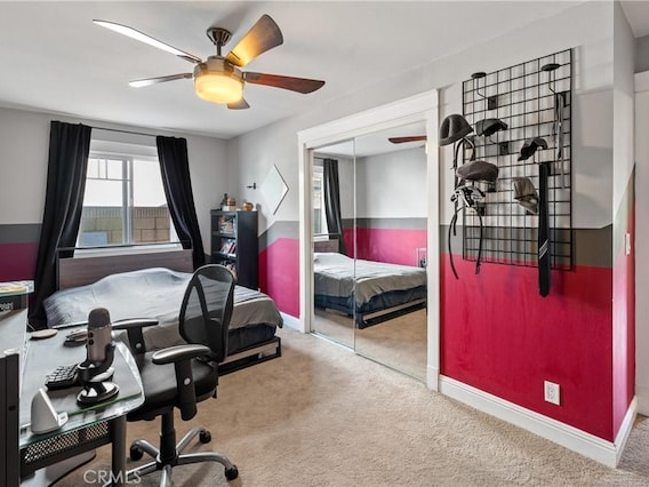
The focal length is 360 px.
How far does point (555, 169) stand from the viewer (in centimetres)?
212

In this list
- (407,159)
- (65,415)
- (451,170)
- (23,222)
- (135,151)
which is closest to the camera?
(65,415)

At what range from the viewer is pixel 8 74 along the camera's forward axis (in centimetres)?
290

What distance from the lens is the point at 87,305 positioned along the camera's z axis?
3.32 m

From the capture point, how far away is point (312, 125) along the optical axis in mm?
3905

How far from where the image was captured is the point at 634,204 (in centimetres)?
240

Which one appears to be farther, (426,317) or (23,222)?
(23,222)

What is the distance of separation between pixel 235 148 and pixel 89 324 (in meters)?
4.34

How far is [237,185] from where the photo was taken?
5246mm

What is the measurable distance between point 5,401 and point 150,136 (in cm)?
450

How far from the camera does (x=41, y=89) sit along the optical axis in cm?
324

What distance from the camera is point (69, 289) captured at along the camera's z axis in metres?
3.90

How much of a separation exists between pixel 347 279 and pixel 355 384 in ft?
4.42

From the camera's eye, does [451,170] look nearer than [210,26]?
No

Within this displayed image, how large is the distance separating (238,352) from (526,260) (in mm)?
2379

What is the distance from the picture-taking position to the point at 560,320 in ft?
7.02

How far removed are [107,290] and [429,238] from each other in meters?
3.25

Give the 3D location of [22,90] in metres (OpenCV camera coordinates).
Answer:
(-2.75, -1.39, 3.26)

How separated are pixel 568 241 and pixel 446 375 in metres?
1.30

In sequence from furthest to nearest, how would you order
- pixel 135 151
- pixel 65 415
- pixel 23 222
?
pixel 135 151 → pixel 23 222 → pixel 65 415

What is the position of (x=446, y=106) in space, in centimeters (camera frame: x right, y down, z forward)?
(89, -100, 266)

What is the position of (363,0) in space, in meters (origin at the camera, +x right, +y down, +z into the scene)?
(0.22, -1.33, 1.98)

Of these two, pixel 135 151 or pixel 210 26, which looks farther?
pixel 135 151
